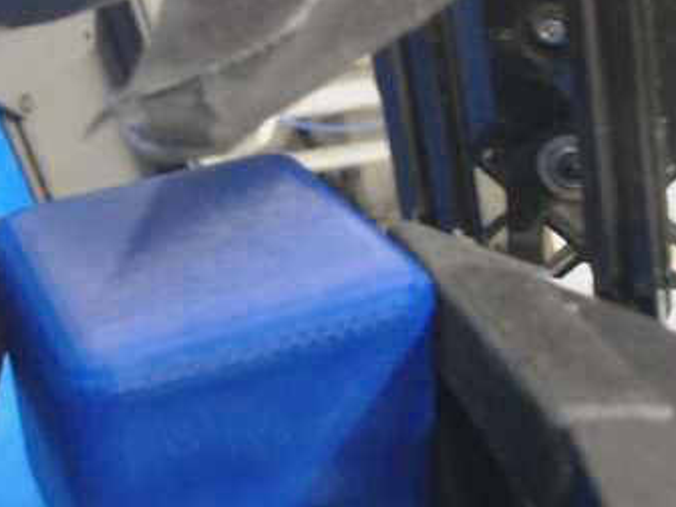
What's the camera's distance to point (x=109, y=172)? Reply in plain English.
In camera coordinates, point (x=109, y=172) has a depth of 68.2 centimetres.

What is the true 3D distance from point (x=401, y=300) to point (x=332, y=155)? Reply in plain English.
The distance of point (x=401, y=300) from point (x=332, y=155) is about 191.5 centimetres.

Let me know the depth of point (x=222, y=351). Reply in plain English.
Seen from the camera, point (x=222, y=351) lies at a depth of 13.8 centimetres.

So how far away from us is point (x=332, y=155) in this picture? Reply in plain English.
In this image, the depth of point (x=332, y=155) is roughly 204.7 centimetres.

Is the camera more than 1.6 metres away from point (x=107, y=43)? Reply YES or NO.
NO

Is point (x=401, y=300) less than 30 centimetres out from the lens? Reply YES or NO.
YES

